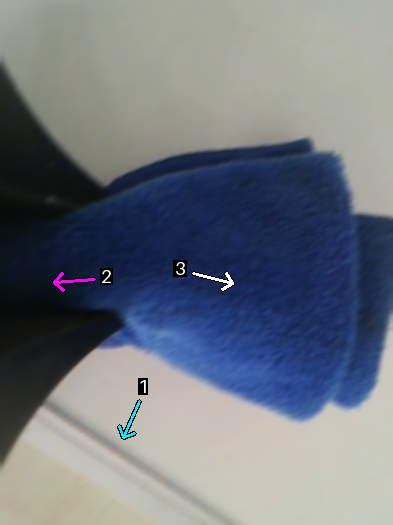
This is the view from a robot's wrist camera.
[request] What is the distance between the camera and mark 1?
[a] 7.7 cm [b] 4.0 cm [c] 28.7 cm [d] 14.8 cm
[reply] d
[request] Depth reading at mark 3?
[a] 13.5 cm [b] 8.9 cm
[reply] b
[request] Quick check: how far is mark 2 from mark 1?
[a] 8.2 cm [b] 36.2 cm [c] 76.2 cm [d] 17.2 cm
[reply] a
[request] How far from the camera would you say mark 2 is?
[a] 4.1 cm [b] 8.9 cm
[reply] b
